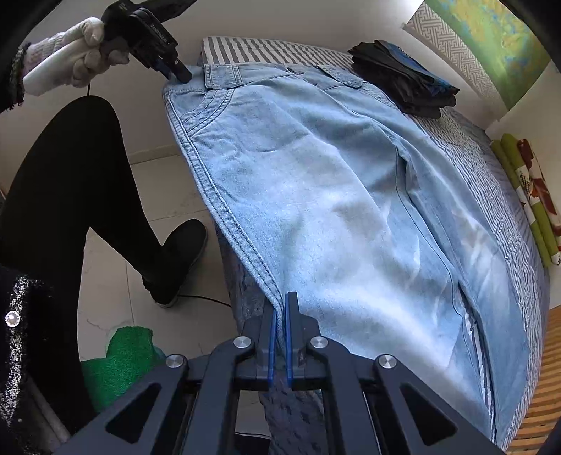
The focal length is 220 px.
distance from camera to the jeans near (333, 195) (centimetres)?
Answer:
17.5 cm
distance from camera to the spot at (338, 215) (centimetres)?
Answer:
16.8 cm
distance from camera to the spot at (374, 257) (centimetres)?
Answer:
16.4 cm
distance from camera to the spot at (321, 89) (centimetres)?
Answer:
28.3 cm
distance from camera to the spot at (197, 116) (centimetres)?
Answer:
19.1 cm
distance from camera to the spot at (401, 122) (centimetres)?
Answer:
27.8 cm
